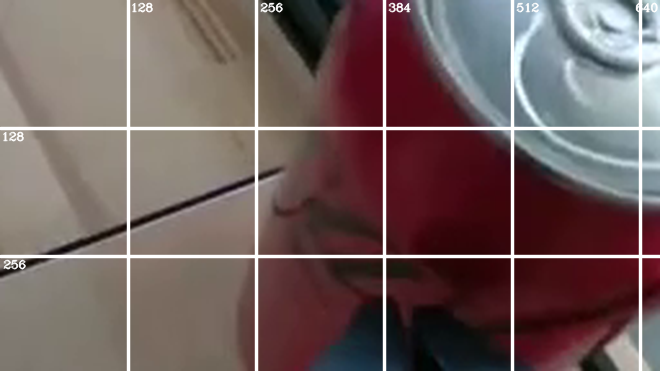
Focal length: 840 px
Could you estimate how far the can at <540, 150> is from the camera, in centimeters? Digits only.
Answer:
9.3
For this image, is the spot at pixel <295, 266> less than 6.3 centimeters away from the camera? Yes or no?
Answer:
No
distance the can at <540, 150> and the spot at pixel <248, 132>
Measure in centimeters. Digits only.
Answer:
20.0
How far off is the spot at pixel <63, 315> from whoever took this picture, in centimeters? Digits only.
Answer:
19.5
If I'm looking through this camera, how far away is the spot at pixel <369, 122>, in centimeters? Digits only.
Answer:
10.6
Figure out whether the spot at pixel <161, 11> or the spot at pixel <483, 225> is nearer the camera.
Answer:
spot at pixel <483, 225>
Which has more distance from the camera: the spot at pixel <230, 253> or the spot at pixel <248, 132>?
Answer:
spot at pixel <248, 132>
